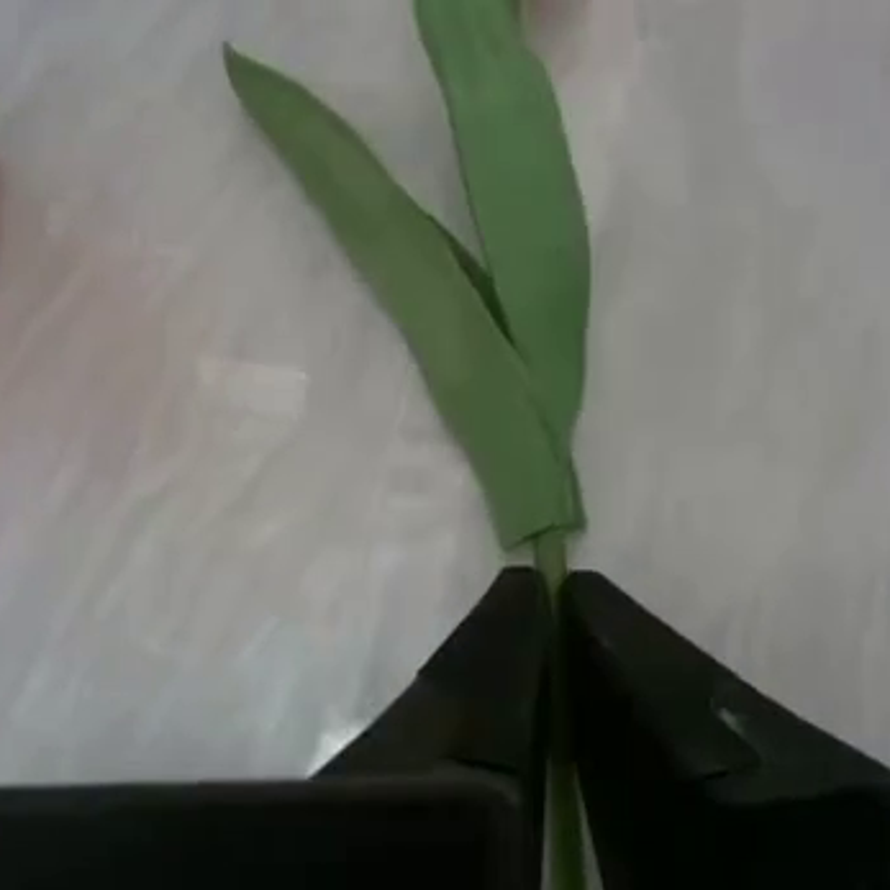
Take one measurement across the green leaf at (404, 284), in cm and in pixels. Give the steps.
Physical span ≈ 1.3 cm
Endpoints: (379, 300), (452, 256)
Apparent span = √((452 - 379)² + (300 - 256)²) = 85 px
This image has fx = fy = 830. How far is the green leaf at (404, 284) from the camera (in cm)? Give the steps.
Distance from the camera = focal length · physical span / apparent span = 830 · 1.3 / 85 = 12.7 cm
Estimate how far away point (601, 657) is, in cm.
8.0
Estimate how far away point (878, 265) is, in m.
0.126
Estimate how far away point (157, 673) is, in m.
0.110
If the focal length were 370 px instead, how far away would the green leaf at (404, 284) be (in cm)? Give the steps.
Distance from the camera = focal length · physical span / apparent span = 370 · 1.3 / 85 = 5.7 cm
